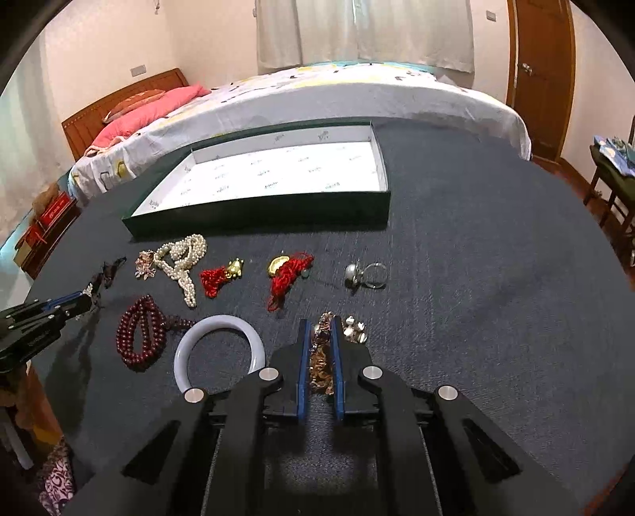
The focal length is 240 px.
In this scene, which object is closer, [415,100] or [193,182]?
[193,182]

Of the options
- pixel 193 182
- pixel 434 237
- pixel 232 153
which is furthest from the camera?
pixel 232 153

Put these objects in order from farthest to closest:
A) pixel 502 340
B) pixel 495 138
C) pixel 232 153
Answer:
pixel 495 138
pixel 232 153
pixel 502 340

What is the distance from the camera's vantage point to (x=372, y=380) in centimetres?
7.2

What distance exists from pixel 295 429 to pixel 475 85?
2297 millimetres

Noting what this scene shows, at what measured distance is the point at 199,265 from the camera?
213mm

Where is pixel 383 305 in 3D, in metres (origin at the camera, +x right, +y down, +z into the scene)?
(0.044, 0.027, 0.164)

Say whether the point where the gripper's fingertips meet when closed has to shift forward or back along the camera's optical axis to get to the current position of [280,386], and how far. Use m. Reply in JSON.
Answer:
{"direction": "back", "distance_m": 0.056}

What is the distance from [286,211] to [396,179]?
5.68 inches

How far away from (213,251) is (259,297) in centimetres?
8.2

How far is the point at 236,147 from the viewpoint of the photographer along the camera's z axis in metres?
0.372

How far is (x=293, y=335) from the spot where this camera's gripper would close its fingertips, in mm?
35

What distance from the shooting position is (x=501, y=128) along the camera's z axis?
40.8 centimetres

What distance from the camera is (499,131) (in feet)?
1.362

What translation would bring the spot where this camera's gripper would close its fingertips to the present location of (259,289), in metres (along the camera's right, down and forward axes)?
(-0.049, -0.019, 0.057)

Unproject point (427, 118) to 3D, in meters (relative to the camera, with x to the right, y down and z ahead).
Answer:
(0.253, -0.348, 0.457)

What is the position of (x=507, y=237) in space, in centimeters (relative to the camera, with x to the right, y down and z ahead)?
(18.6, -2.9, 18.9)

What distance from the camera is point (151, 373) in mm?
143

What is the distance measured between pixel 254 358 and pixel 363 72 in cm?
105.6

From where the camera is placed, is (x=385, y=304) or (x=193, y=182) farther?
(x=193, y=182)

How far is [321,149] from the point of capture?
34.0 cm

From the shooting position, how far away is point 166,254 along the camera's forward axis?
0.231 metres

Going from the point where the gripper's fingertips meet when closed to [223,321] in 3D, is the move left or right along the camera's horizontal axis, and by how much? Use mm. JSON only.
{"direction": "left", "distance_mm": 70}

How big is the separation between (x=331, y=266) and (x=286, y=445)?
133mm

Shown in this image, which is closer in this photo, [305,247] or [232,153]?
[305,247]

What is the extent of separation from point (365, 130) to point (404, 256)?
0.248 meters

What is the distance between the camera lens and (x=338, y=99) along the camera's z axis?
48.0 centimetres
